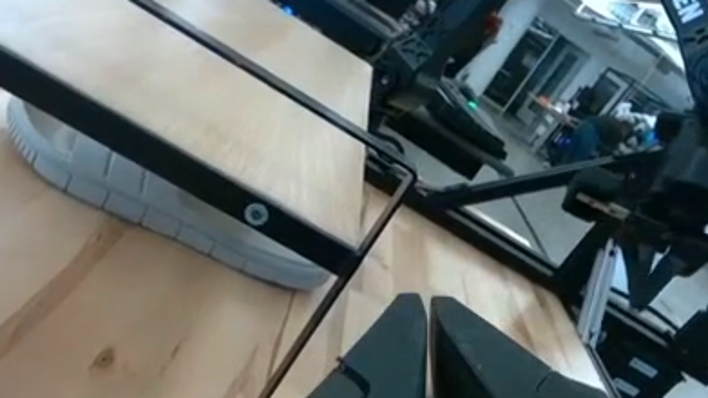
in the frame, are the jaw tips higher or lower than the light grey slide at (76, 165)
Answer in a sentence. The jaw tips are lower in the frame.
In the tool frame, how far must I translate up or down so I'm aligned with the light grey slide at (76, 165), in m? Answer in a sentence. In the gripper's own frame, the vertical correction needed to align with the light grey slide at (76, 165) is 0.026 m down.
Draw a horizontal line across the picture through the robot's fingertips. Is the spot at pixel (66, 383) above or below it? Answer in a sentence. The spot at pixel (66, 383) appears below the robot's fingertips in the picture.
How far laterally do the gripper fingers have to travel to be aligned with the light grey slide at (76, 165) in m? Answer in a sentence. To be in line with the light grey slide at (76, 165), the fingertips should slide 0.172 m to the left.
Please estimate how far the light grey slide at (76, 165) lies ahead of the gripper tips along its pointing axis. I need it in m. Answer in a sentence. Only counting the approach direction, the light grey slide at (76, 165) is forward of the fingertip plane by 0.208 m.
